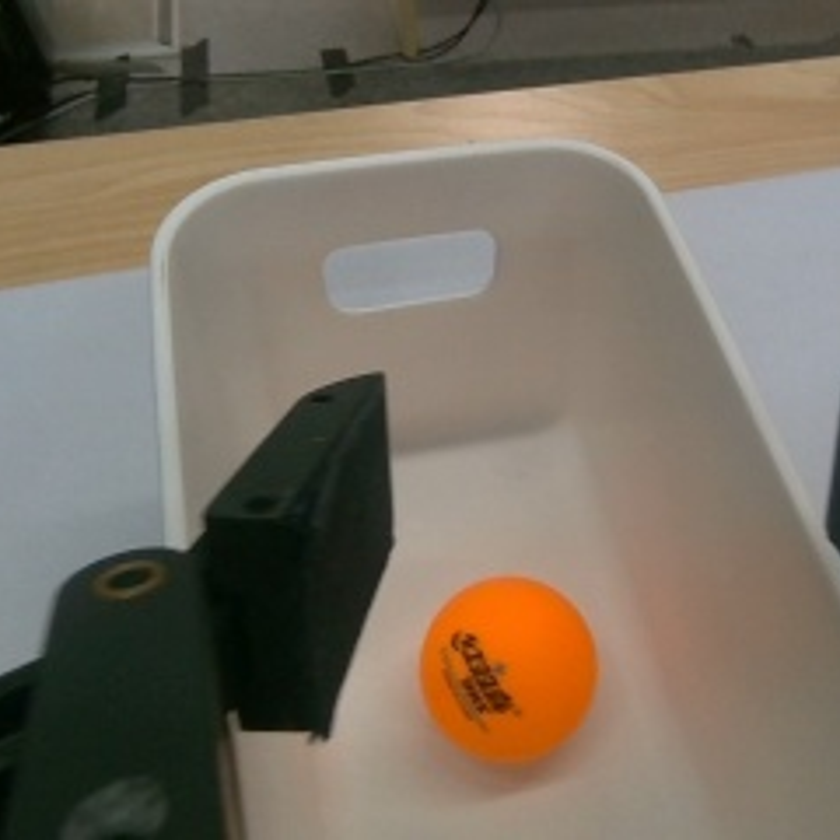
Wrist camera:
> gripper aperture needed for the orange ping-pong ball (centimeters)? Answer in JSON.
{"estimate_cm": 4.0}
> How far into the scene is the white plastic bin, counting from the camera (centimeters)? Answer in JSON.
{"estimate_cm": 16.3}
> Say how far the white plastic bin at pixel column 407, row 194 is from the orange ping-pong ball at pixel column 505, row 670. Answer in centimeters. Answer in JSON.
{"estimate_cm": 10.6}
